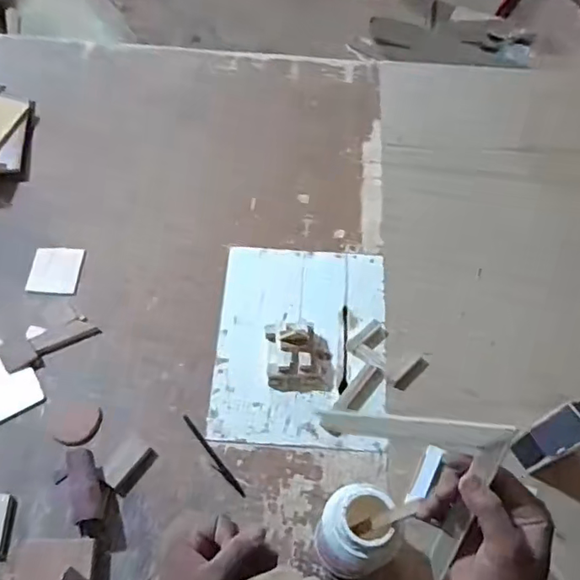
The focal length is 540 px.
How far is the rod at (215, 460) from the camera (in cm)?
79.7
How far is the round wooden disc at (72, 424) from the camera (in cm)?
80.9
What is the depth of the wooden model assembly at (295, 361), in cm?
84.8
